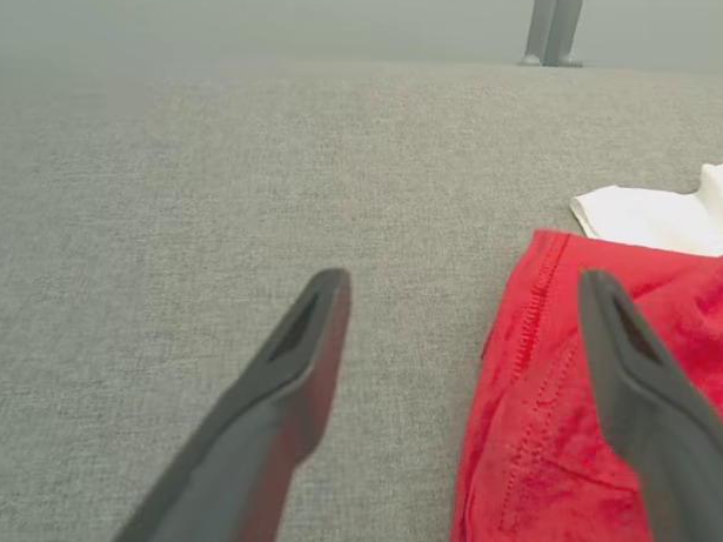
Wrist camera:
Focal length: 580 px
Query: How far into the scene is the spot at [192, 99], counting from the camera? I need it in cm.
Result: About 35.8 cm from the camera.
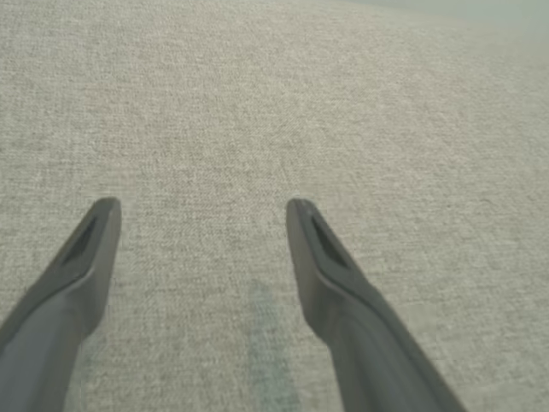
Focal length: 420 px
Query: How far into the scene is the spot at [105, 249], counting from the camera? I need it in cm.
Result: About 8.7 cm from the camera.
